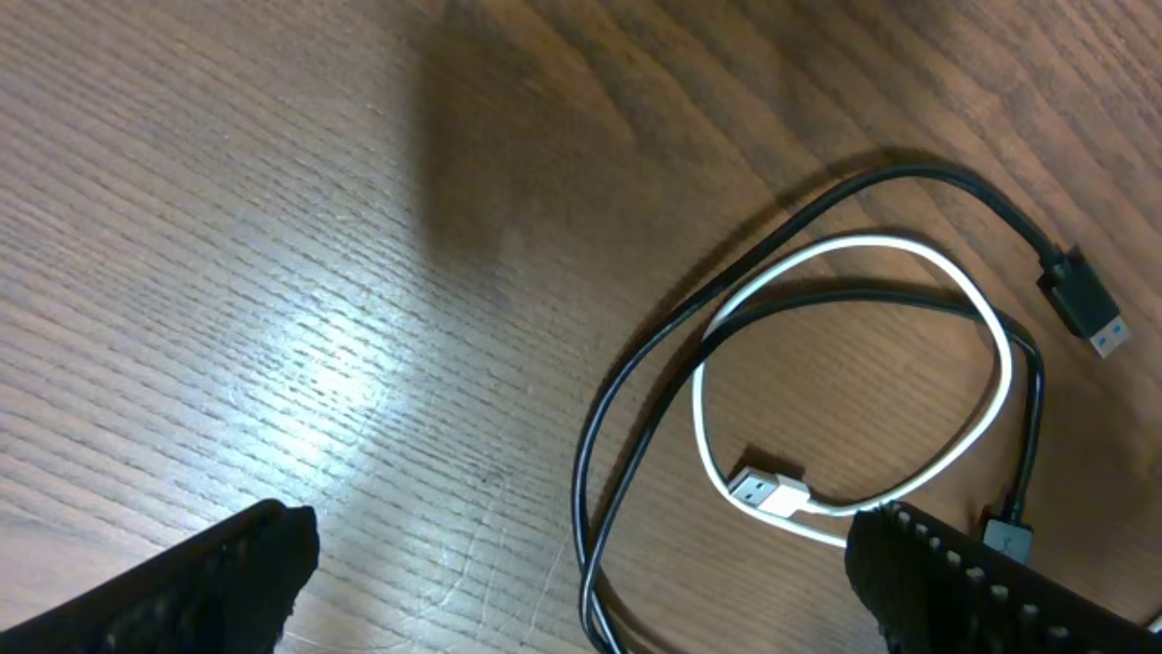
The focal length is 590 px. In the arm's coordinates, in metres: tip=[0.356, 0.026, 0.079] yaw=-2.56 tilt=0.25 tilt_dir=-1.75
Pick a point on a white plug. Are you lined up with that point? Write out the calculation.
White plug: pixel (776, 493)
Going straight down, the gripper lands at: (531, 359)
Offset right in the image ≈ 0.082 m
Offset up in the image ≈ -0.049 m
Image right, in the arm's axes = (cos(yaw), sin(yaw)) = (cos(-2.56), sin(-2.56)) = (-0.836, -0.549)
Image up, in the arm's axes = (-sin(yaw), cos(yaw)) = (0.549, -0.836)
Move = offset right · image right + offset up · image up = 0.082 · (-0.836, -0.549) + (-0.049) · (0.549, -0.836) = (-0.095, -0.004) m
Goal = tip + move = (0.356, 0.026) + (-0.095, -0.004) = (0.261, 0.022) m
Length of the move = √((-0.095)² + (-0.004)²) = 0.095 m
Lined up (within 0.02 m)? 0.095 ≥ 0.02, so no
